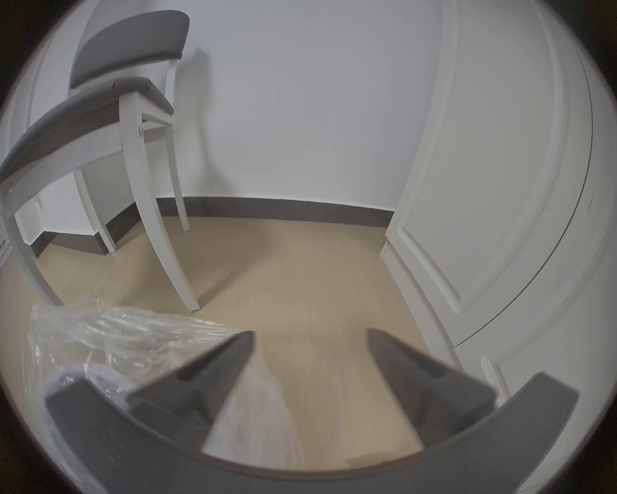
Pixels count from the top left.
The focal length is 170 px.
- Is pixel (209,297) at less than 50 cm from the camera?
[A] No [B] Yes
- [B] Yes
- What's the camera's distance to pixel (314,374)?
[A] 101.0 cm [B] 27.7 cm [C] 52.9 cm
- [B] 27.7 cm
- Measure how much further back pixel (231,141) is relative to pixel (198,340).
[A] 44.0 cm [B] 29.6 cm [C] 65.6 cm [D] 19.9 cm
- [D] 19.9 cm
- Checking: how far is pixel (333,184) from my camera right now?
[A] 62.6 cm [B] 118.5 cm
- [A] 62.6 cm
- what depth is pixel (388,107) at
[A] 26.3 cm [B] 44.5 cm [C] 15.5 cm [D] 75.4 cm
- [B] 44.5 cm
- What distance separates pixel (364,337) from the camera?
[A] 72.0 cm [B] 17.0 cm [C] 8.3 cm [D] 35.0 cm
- [D] 35.0 cm
